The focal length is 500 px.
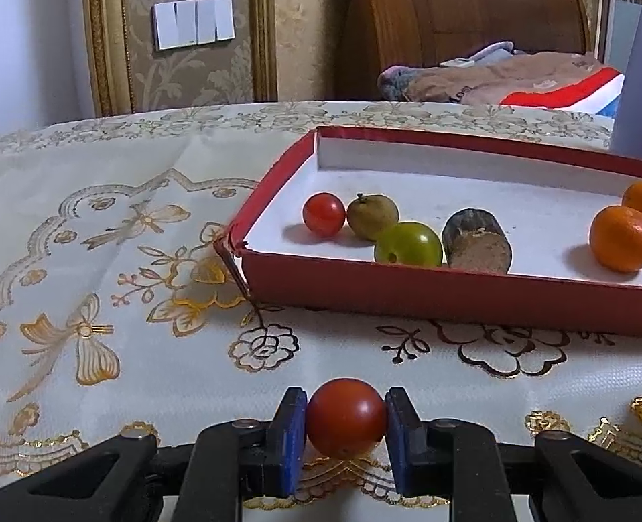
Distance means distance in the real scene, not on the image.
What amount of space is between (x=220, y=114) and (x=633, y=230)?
0.468 meters

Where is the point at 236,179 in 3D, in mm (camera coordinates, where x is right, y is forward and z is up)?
(-68, 397, 66)

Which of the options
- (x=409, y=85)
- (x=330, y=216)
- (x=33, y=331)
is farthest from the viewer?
(x=409, y=85)

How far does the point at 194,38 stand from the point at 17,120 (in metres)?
0.374

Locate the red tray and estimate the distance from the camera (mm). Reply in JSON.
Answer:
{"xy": [518, 297], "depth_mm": 217}

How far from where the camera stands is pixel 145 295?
25.9cm

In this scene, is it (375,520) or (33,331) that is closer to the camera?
(375,520)

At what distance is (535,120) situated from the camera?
0.571 metres

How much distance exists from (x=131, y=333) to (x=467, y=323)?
164mm

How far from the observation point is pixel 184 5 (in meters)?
0.847

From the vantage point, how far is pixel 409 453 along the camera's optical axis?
0.328 feet

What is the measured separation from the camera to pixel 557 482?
0.074 meters

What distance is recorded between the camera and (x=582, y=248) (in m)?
0.293

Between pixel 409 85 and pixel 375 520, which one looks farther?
pixel 409 85

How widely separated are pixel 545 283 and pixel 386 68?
106.7 cm

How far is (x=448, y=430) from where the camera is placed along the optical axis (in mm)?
102

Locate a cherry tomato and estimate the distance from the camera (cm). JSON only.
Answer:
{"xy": [347, 415], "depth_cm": 13.4}

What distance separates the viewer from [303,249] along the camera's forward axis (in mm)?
293

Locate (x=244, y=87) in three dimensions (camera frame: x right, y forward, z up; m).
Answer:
(-0.165, 1.029, 0.373)
